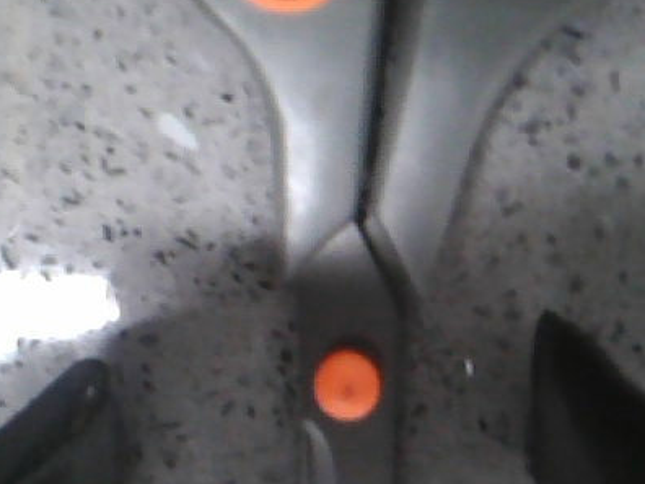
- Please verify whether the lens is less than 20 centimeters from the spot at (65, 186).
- yes
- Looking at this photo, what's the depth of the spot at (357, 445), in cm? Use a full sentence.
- The camera is separated from the spot at (357, 445) by 12.7 centimeters.
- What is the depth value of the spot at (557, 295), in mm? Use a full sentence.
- From the lens, the spot at (557, 295) is about 129 millimeters away.
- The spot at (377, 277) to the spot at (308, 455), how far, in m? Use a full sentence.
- Going straight from the spot at (377, 277) to the spot at (308, 455) covers 0.031 meters.
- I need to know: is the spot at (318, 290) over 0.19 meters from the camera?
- no
